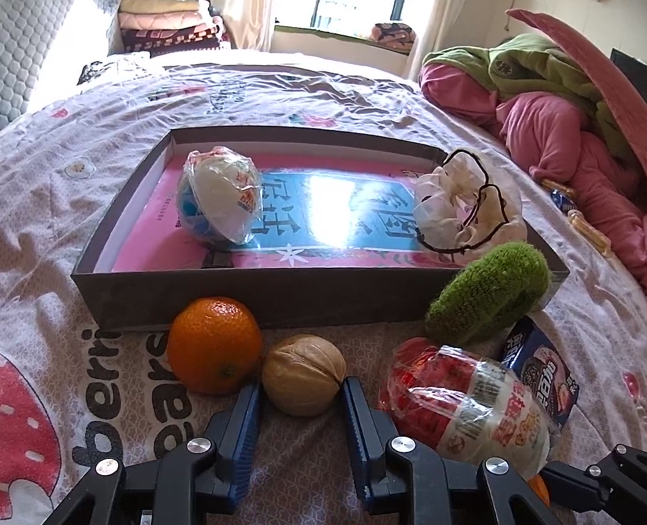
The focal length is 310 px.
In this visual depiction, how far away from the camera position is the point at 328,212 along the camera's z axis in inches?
8.85

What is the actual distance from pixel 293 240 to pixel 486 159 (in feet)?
0.55

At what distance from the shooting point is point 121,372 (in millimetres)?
109

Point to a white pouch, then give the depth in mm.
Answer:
[461, 207], 216 mm

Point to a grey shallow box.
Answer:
(168, 303)

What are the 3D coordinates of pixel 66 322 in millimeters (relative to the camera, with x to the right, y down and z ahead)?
(-132, 26, 118)

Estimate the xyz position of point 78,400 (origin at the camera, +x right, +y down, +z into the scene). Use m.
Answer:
(-0.100, 0.053, 0.088)

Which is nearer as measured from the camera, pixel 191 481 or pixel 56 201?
pixel 191 481

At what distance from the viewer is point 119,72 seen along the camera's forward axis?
0.61 metres

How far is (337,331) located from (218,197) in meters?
0.09

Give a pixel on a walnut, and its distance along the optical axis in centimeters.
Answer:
(303, 375), 10.5 centimeters

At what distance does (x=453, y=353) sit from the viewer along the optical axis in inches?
4.18

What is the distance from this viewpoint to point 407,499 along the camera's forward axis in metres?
0.06

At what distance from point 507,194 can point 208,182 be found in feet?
0.65

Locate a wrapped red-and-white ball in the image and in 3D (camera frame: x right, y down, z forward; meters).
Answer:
(466, 408), at (0.046, 0.044, 0.083)

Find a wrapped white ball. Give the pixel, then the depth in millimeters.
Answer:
(220,194), 151 millimeters

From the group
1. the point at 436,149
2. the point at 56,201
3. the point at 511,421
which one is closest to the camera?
the point at 511,421

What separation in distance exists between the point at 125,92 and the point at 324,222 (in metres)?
0.55

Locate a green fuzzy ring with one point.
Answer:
(486, 293)

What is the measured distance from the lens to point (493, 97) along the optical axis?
0.75m

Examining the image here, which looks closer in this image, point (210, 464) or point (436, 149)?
point (210, 464)

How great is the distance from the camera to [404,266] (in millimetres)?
190

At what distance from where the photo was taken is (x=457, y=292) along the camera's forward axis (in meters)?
0.12
